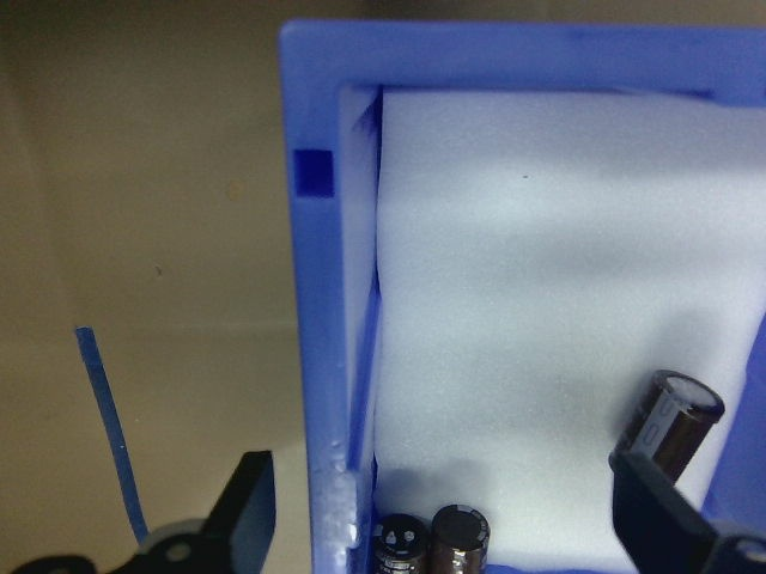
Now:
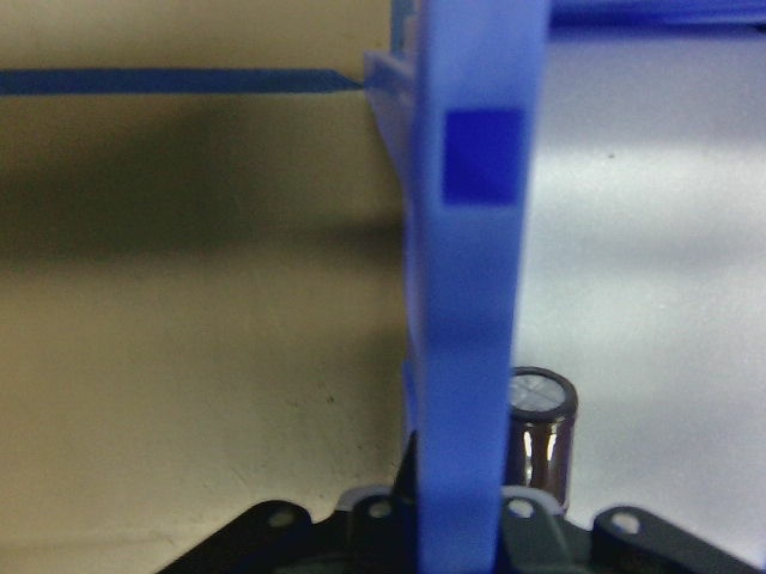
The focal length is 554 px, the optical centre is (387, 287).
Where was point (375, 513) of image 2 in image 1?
on the gripper
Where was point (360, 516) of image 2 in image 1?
on the gripper
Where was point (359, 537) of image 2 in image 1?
on the gripper
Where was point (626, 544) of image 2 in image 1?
on the gripper
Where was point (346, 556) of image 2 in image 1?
on the gripper
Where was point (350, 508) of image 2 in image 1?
on the gripper
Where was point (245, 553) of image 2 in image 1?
on the gripper
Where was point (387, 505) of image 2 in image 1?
on the gripper
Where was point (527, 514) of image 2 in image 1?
on the gripper
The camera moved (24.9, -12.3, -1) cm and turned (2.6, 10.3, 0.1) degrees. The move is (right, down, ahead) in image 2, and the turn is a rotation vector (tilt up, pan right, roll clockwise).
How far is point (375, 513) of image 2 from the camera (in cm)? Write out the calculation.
Same point in image 1: it moves with the camera, so can't triangulate
Depth ~ 11.1 cm
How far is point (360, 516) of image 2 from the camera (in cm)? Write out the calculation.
Same point in image 1: it moves with the camera, so can't triangulate
Depth ~ 11.0 cm
